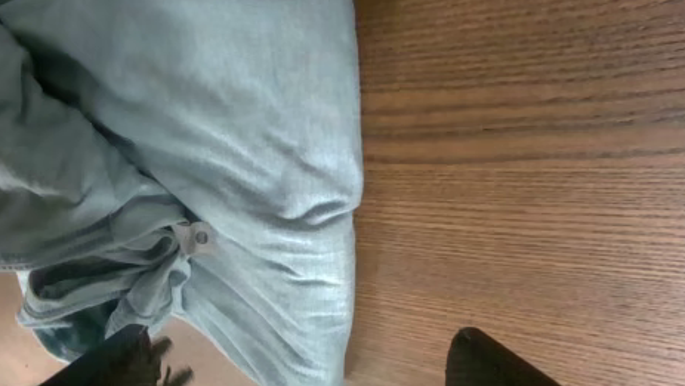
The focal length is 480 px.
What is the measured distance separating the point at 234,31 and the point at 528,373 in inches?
6.08

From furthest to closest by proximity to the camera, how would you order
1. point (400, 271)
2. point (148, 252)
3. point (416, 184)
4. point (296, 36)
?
point (148, 252) > point (400, 271) > point (416, 184) > point (296, 36)

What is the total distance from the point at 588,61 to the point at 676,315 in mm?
91

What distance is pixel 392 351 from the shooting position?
23.6cm

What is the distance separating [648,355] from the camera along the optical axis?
0.591 feet

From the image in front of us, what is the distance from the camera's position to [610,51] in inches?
5.77

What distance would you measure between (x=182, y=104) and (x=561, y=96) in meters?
0.148

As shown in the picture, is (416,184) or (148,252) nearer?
(416,184)

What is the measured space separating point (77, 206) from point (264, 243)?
3.54 inches

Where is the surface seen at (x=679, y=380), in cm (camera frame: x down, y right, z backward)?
(6.5, 11.6, -17.9)

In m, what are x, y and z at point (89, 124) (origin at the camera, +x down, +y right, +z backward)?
(-0.034, -0.127, -0.228)

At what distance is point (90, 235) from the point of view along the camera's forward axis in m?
0.221

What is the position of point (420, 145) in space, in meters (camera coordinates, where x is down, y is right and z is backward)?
(-0.018, 0.029, -0.186)

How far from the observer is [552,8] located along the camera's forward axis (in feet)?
0.486

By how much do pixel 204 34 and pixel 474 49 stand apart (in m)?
0.103

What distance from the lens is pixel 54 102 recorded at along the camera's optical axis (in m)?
0.225

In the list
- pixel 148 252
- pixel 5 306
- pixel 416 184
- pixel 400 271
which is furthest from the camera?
pixel 5 306

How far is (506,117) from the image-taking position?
6.59 inches

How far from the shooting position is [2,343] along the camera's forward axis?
1.654ft

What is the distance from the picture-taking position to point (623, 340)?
0.597 ft

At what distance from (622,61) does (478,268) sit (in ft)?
0.295

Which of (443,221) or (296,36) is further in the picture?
(443,221)

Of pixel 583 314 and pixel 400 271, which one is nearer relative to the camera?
pixel 583 314
